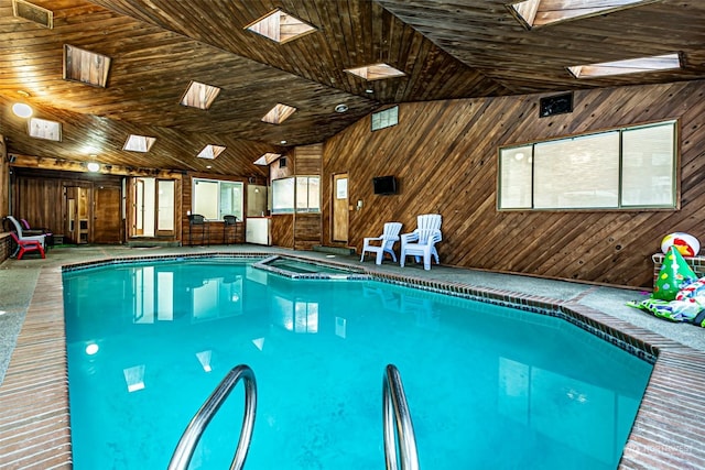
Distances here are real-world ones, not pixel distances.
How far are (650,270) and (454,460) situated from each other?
4.56 m

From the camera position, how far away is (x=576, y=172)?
5523mm

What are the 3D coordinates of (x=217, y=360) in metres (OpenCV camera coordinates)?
(-1.05, 0.98, 2.90)

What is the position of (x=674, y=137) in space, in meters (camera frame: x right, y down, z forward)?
(3.99, -1.21, 4.61)

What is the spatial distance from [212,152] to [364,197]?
5.04 metres

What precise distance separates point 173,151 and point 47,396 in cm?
960

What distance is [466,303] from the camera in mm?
4680

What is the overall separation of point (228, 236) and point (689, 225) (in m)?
11.4

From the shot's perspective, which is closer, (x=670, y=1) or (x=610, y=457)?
(x=610, y=457)

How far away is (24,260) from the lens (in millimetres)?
7254

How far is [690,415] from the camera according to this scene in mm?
1665

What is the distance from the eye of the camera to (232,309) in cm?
446

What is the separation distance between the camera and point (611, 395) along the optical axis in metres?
2.38

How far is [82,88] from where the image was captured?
6422 millimetres

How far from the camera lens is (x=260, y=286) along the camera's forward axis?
5.82 m

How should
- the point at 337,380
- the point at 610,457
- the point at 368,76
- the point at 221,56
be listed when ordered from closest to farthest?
the point at 610,457 < the point at 337,380 < the point at 221,56 < the point at 368,76

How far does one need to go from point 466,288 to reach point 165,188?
1008cm

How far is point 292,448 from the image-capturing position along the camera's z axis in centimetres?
186

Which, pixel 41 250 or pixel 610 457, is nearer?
pixel 610 457

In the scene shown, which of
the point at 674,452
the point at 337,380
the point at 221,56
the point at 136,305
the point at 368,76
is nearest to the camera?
the point at 674,452

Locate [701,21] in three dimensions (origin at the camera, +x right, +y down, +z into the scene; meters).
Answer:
(3.03, -1.86, 3.24)

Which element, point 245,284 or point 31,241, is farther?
point 31,241

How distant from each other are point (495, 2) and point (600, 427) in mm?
3525
